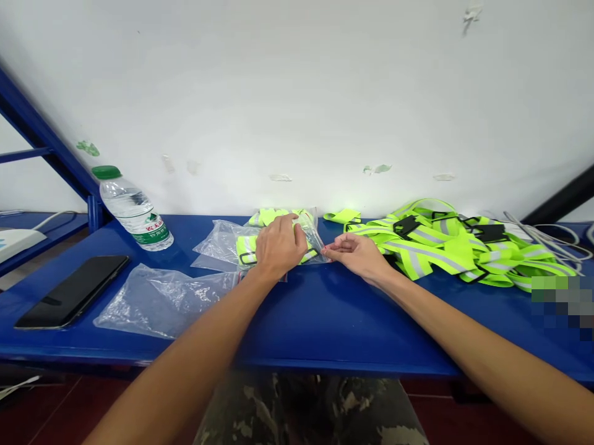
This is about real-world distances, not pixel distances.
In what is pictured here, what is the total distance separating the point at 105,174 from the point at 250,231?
254 millimetres

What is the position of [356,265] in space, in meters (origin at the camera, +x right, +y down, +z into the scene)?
(0.088, 0.086, 0.301)

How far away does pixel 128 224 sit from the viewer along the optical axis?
0.322 metres

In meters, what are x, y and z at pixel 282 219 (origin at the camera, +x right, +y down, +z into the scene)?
(-0.027, -0.007, 0.324)

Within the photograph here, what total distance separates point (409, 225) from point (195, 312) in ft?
1.443

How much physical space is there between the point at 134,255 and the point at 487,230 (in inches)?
29.55

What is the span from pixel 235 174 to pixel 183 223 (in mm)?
265

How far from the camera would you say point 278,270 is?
0.299 meters

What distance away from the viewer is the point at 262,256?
0.313 m

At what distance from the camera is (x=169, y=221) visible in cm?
53.7

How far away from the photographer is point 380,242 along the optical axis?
41.5cm

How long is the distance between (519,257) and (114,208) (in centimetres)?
68.0

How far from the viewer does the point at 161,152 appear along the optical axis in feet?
1.345

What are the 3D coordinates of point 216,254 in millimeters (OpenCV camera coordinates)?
(-163, 86, 375)

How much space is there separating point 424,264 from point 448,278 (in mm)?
102

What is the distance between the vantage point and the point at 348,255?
309mm

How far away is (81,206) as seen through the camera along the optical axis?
50.4 centimetres

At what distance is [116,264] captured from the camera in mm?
353
